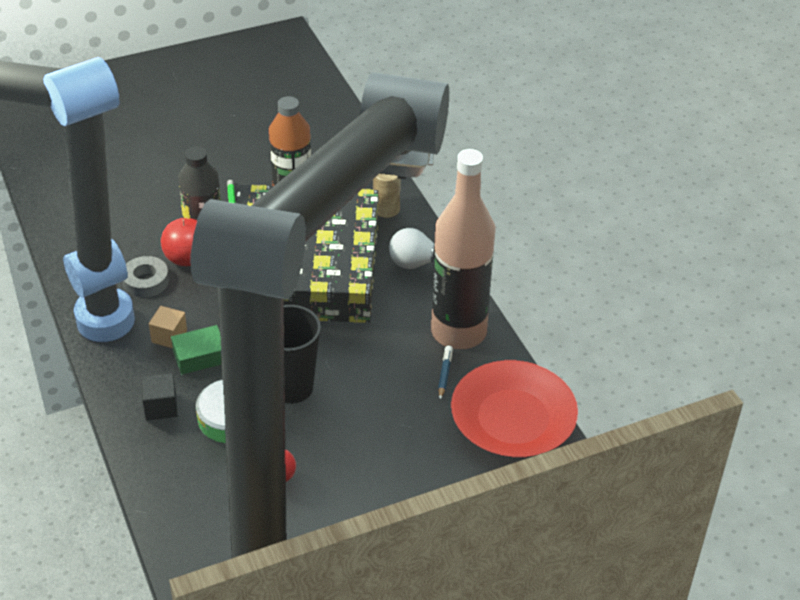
**Question:** Find the depth of the bottle @ <288, 139>.
A: 3.16 m
B: 2.03 m
C: 4.93 m
**Answer:** B

**Question:** Could you estimate how far the pencil @ <445, 370> is from the camera?
A: 3.77 m
B: 1.86 m
**Answer:** B

**Question:** How far apart are the cube @ <159, 396> and the pencil @ <445, 370> in real space, point to point?
A: 0.80 m
B: 0.55 m
C: 1.16 m
D: 0.37 m
**Answer:** D

**Question:** closest to cam between pixel <58, 214> and pixel <81, 205>?
A: pixel <58, 214>
B: pixel <81, 205>
**Answer:** B

**Question:** Is the separation between pixel <502, 275> and the camera under 7 m?
A: Yes
B: No
**Answer:** A

**Question:** Tell me the distance between the camera and the cube @ <159, 396>.
A: 0.85 m
B: 1.77 m
**Answer:** B

**Question:** Ranking pixel <349, 255> and pixel <519, 490> by distance from the camera, which comes out farther?
A: pixel <349, 255>
B: pixel <519, 490>
**Answer:** A

**Question:** Is distance camera to pixel <347, 191> smaller than 0.68 m?
A: Yes
B: No
**Answer:** B

